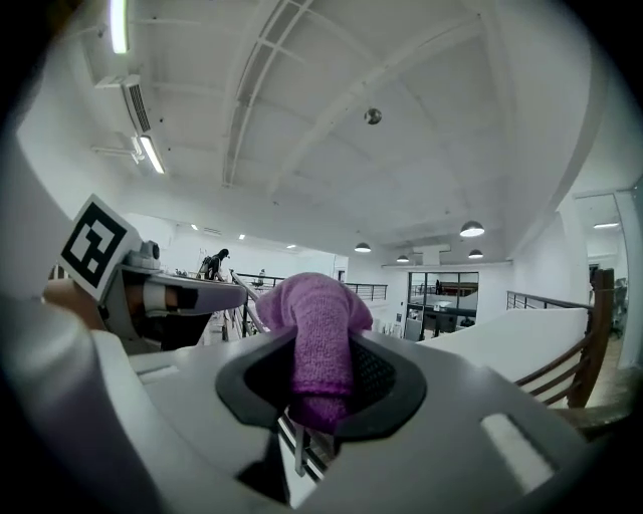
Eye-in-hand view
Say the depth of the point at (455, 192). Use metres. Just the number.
2.916
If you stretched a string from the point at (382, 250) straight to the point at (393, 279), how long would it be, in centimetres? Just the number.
171.4
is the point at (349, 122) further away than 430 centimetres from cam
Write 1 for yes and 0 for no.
0
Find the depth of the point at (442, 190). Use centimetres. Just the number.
301.6
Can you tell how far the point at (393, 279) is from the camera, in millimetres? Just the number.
7735
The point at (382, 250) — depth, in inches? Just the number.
302.2
